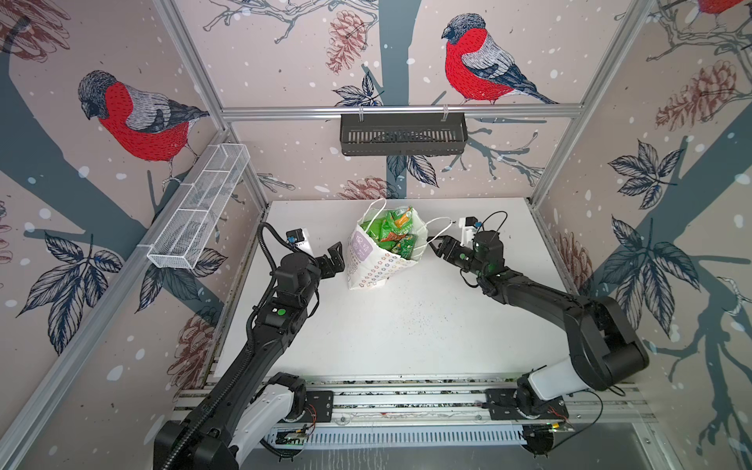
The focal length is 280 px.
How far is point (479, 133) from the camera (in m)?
1.031
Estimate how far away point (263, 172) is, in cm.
114.5
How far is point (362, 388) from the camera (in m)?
0.781
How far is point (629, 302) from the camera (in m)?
0.777
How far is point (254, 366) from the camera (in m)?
0.475
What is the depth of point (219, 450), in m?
0.379
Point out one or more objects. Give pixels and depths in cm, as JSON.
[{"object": "green orange snack packet", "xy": [399, 223], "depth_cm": 88.4}, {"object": "white patterned paper bag", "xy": [382, 241], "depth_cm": 87.0}, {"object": "black hanging wire basket", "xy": [380, 134], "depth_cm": 107.6}, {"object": "aluminium frame crossbar", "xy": [231, 112], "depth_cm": 93.5}, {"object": "aluminium mounting rail", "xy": [188, 403], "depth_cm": 77.1}]
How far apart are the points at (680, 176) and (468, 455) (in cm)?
80.1
